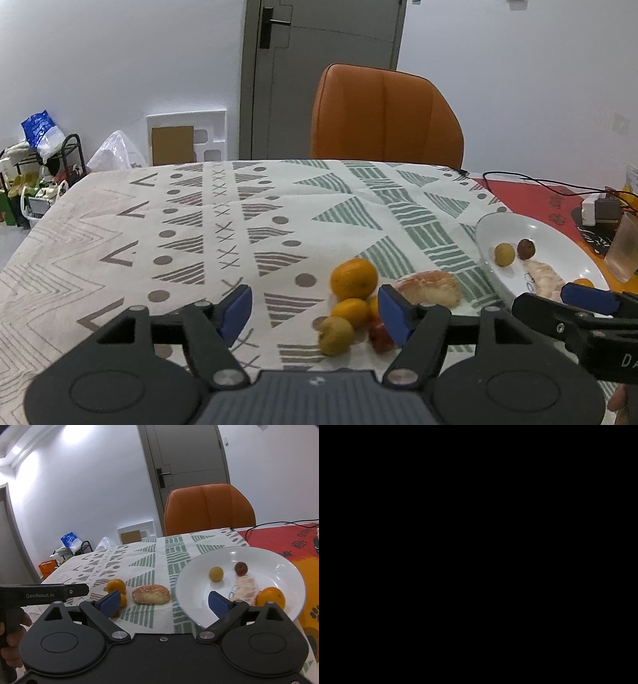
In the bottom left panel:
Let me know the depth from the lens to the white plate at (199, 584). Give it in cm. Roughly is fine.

24 centimeters

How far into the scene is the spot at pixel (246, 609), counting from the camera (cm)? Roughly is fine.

7 centimeters

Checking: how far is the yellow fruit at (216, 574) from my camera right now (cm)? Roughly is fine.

24 centimeters

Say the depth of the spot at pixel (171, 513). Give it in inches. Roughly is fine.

26 inches

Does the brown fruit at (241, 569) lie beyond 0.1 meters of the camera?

Yes

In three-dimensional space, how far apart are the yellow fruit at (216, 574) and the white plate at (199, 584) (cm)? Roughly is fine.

3 centimeters

